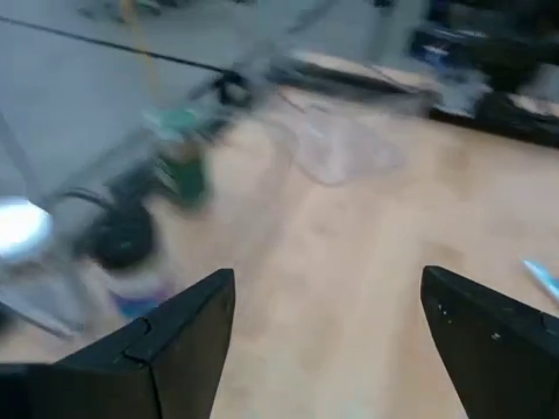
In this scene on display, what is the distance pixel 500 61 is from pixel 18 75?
2.92 m

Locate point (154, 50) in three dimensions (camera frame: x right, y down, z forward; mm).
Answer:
(-936, -1193, 2857)

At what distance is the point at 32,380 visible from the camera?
36 mm

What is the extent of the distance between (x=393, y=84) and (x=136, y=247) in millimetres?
558

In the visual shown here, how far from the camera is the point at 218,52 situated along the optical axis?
2832 mm

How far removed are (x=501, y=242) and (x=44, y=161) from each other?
2026 mm

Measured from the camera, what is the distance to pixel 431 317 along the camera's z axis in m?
0.10

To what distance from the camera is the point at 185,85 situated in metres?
2.49

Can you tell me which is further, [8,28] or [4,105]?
[8,28]

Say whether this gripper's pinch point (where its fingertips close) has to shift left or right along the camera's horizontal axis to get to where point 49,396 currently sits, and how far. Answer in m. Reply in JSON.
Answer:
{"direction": "left", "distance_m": 0.037}

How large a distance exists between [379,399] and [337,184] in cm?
25.8

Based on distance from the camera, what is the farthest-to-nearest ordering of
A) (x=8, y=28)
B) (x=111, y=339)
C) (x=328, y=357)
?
(x=8, y=28), (x=328, y=357), (x=111, y=339)

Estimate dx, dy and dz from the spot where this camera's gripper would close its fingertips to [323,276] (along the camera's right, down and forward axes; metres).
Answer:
(0.029, 0.045, 0.256)

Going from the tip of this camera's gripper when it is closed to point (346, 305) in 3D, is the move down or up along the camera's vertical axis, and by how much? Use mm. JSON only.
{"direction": "down", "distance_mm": 67}

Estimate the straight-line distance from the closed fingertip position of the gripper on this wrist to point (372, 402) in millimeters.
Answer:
217

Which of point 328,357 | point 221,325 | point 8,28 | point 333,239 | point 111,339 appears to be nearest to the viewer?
point 111,339

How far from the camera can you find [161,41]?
117.40 inches

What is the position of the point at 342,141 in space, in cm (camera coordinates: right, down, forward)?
(9.2, -9.8, 54.0)

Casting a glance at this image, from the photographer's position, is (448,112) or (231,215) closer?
(231,215)

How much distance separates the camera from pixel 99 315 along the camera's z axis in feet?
1.06

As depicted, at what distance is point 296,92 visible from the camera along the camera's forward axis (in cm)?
65.2

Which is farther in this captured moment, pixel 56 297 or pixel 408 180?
pixel 408 180

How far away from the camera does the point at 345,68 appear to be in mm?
705

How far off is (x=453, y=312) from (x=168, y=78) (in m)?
2.75

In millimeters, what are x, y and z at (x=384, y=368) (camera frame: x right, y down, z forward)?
(85, 127, 297)

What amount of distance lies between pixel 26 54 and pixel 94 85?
2.569 ft

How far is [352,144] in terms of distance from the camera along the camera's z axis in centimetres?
53.2
